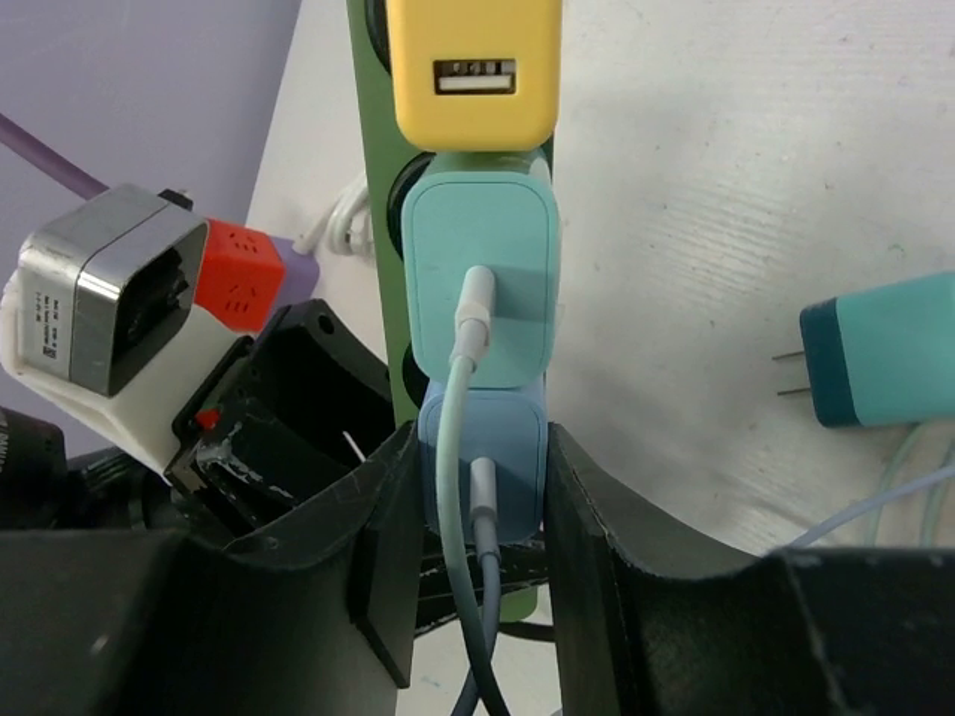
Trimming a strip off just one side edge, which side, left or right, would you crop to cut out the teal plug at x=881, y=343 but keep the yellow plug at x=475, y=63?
right

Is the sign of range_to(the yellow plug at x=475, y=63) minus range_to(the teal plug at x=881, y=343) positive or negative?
negative

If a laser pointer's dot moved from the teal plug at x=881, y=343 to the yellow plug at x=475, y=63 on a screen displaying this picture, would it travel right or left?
left

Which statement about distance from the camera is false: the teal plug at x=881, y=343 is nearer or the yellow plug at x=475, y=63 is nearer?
the teal plug is nearer

